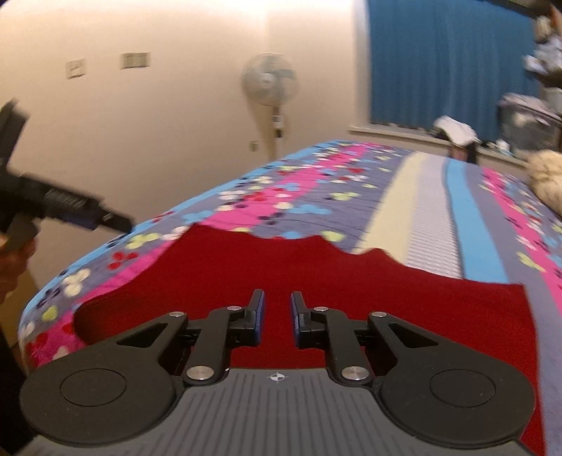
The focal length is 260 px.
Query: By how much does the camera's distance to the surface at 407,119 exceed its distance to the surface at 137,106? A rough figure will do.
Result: About 39 inches
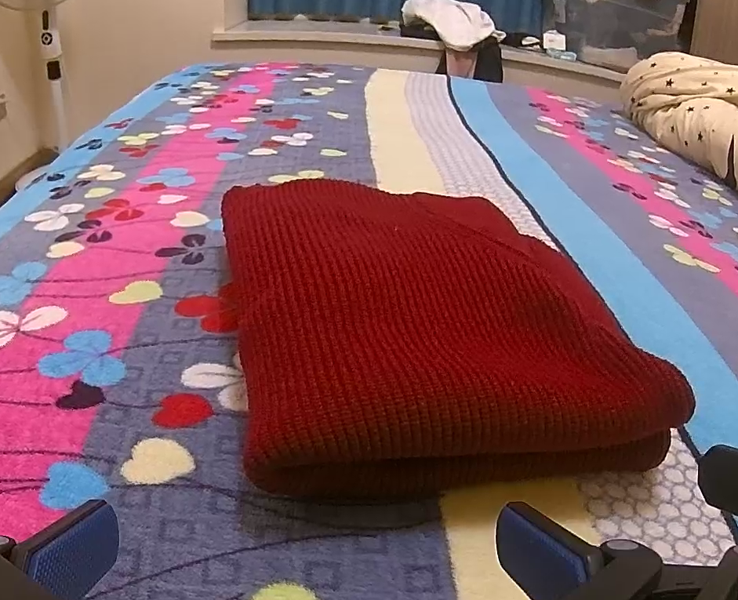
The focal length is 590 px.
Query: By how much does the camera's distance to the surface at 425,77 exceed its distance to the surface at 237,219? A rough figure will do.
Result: About 43 inches
